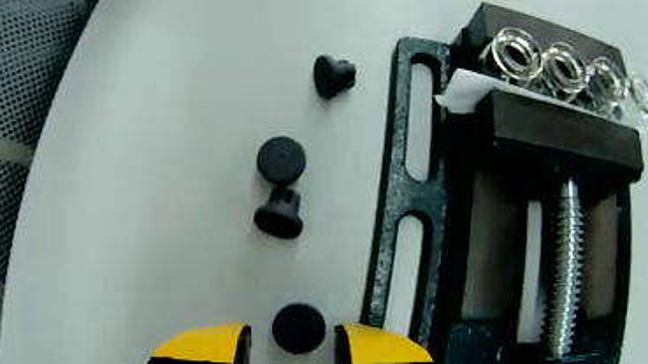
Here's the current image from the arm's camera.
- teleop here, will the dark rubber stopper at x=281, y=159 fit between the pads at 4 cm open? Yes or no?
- Yes.
